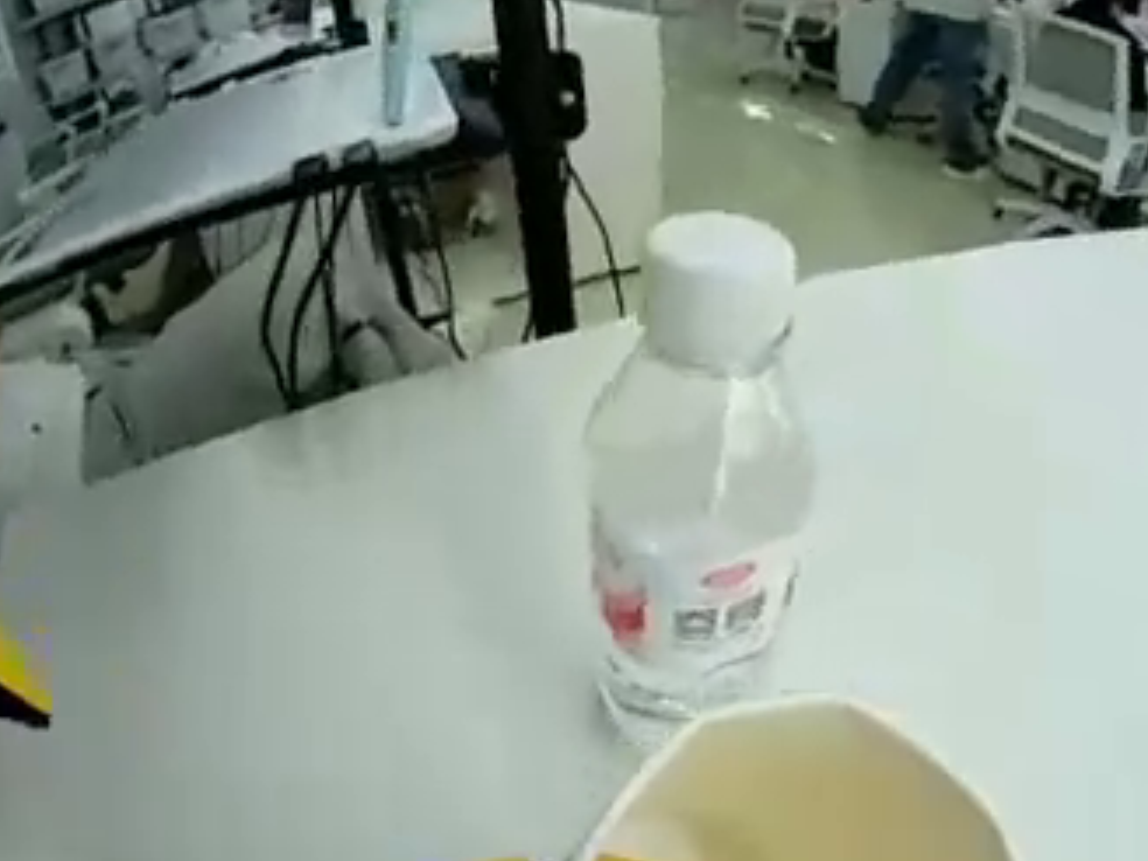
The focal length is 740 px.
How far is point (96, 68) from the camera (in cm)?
316.8
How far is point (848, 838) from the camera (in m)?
0.110
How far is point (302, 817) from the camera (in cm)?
23.9
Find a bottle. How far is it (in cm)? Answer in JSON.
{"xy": [698, 453], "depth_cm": 15.5}
